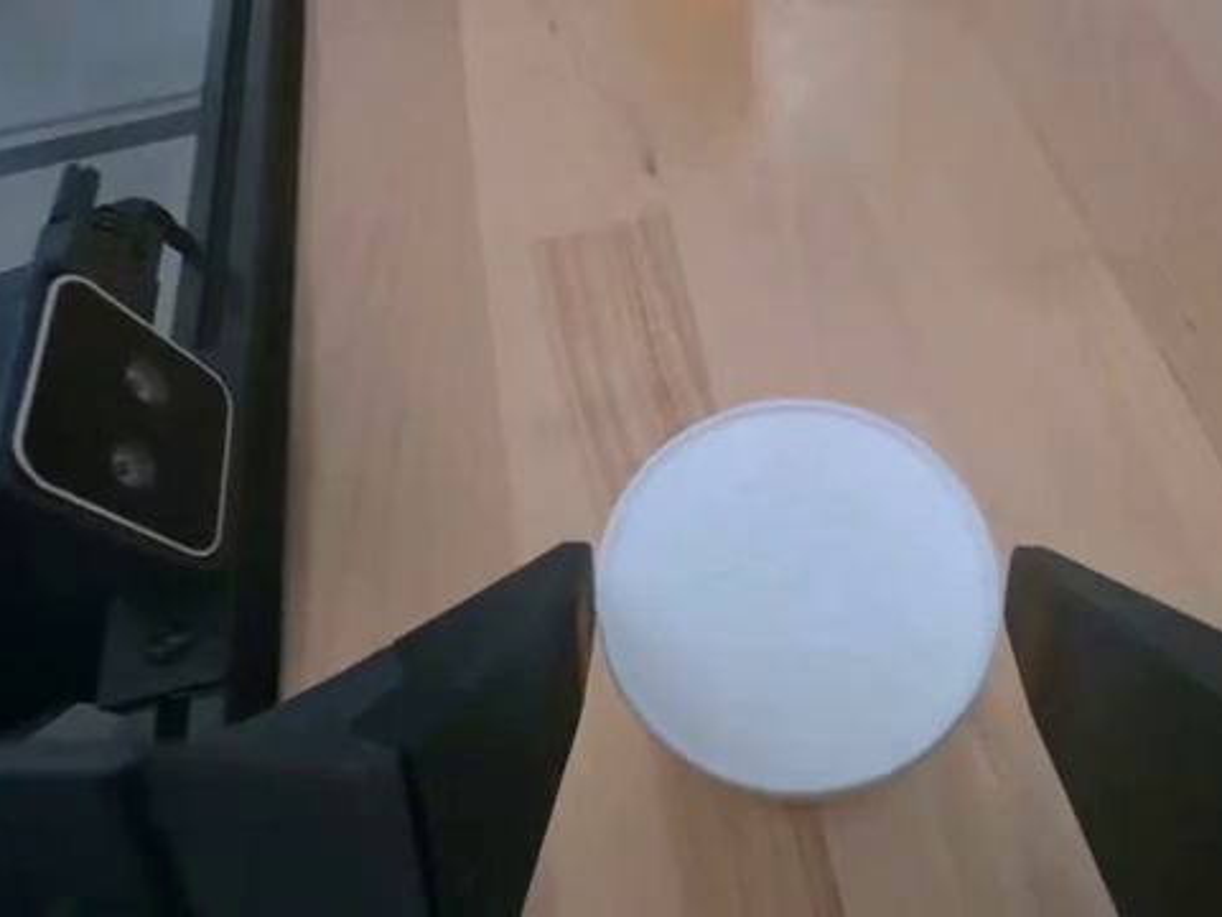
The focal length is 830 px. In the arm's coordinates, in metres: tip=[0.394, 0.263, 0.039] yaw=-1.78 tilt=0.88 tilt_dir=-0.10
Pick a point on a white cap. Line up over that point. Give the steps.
White cap: at (803, 615)
Where the gripper would land: (810, 602)
Gap right in the picture: about 0.000 m
Gap up in the picture: about -0.003 m
Picture right, in the arm's axes = (cos(yaw), sin(yaw)) = (cos(-1.78), sin(-1.78)) = (-0.208, -0.978)
Picture up, in the arm's axes = (-sin(yaw), cos(yaw)) = (0.978, -0.208)
Move = gap right * picture right + gap up * picture up = 0.000 * (-0.208, -0.978) + (-0.003) * (0.978, -0.208) = (-0.003, 0.001) m
New position = tip + move = (0.394, 0.263) + (-0.003, 0.001) = (0.391, 0.264) m
Length of the move = sqrt((-0.003)^2 + 0.001^2) = 0.003 m
Lined up before moving (within 0.02 m)? 0.003 < 0.02, so yes
